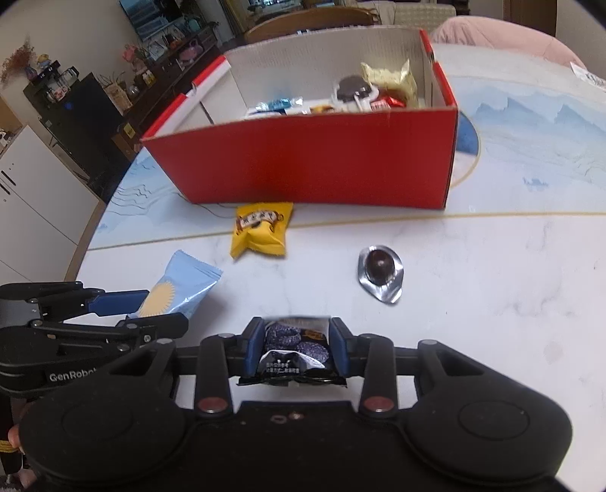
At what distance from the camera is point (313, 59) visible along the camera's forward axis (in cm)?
31.3

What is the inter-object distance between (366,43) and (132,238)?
1.295ft

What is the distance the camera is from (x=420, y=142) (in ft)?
0.556

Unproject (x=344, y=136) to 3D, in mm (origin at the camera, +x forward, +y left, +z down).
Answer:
(183, -32, -85)

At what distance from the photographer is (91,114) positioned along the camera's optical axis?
154.7 cm

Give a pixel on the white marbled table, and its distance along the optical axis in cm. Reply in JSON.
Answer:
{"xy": [492, 302], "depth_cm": 17.8}

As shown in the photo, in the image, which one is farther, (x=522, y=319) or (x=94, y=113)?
(x=94, y=113)

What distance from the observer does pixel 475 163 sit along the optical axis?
0.245 m

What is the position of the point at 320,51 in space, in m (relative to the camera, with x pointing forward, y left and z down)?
(0.299, -0.030, -0.272)

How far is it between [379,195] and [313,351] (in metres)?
0.158

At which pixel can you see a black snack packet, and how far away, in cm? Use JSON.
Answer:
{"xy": [295, 352], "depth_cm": 12.8}

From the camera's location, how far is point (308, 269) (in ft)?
0.777

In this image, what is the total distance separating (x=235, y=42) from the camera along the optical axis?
3.289m

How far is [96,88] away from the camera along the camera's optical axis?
1.522 metres

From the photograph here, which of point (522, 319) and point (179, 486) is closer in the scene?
point (179, 486)

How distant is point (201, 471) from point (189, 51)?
4.038 metres

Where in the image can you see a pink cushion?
(503, 38)

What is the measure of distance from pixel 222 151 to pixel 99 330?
0.563 ft

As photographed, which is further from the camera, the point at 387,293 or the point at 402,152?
the point at 387,293

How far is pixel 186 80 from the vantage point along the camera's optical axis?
271.6 centimetres
